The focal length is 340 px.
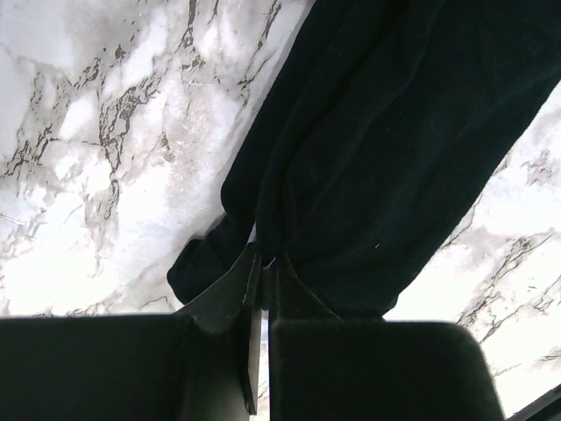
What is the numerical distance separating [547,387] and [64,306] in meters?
0.304

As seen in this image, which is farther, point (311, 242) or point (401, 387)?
point (311, 242)

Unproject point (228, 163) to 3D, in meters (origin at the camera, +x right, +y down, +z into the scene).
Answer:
(-0.024, -0.022, 0.149)

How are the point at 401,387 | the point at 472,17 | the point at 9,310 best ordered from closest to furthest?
the point at 401,387
the point at 472,17
the point at 9,310

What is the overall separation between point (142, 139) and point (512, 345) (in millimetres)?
238

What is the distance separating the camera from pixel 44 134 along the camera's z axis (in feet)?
0.460

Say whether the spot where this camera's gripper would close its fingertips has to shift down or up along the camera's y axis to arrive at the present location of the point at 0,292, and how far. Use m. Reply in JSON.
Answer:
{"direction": "down", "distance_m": 0.021}

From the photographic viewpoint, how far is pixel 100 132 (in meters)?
0.141

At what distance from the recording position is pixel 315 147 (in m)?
0.135

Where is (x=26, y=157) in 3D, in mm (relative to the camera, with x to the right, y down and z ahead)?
(-109, -24, 144)

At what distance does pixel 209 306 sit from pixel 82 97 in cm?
10.7

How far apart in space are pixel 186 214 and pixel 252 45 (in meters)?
0.078

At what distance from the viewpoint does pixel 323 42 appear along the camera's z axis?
12.6 cm

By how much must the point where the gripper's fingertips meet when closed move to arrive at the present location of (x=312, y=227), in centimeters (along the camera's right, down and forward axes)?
(1.9, -1.3, 0.0)

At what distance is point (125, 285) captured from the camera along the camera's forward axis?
17.6cm

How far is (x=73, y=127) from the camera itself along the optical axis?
13.9 cm

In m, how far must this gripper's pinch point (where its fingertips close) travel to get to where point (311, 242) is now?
0.020

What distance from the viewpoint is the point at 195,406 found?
44 millimetres

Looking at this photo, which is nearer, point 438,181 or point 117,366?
point 117,366

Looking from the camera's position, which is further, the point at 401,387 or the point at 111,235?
the point at 111,235

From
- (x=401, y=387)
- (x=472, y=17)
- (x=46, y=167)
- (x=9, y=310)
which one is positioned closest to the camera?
(x=401, y=387)

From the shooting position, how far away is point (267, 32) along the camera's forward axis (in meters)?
0.127

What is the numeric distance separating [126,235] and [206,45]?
0.307ft

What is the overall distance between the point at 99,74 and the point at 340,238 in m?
0.118

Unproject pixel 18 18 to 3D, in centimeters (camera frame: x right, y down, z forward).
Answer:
(-9.4, -7.0, 12.2)

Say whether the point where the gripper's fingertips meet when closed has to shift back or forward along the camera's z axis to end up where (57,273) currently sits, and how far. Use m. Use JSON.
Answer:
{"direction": "forward", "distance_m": 0.022}

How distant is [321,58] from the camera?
0.127 metres
